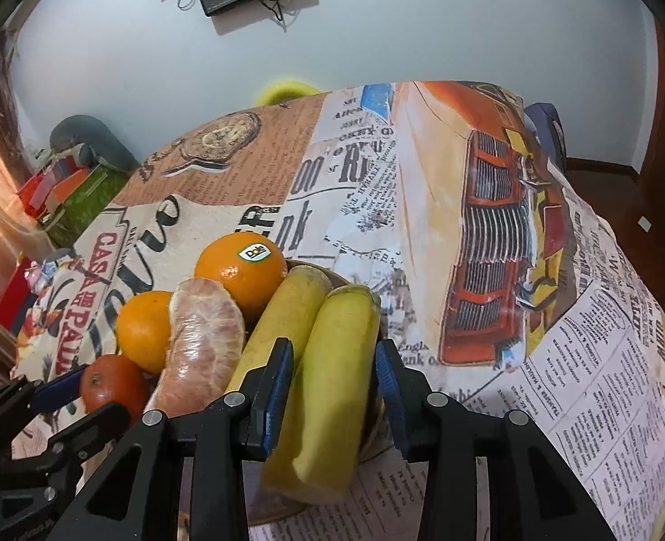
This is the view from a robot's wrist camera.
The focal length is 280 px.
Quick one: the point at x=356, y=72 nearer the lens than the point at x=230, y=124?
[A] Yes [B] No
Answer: B
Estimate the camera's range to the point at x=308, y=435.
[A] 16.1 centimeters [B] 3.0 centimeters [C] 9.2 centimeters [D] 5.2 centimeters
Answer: C
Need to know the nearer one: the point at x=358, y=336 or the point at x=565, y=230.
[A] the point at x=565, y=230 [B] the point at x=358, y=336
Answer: B
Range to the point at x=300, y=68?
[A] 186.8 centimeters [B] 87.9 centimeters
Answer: B
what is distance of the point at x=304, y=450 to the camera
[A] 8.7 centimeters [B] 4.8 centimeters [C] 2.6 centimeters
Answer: A
